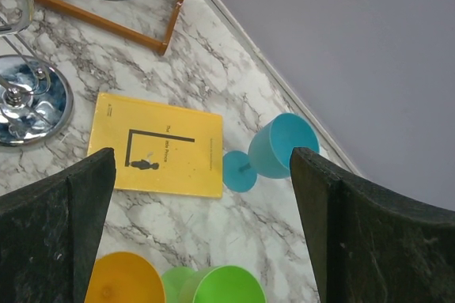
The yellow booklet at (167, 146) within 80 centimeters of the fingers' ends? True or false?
true
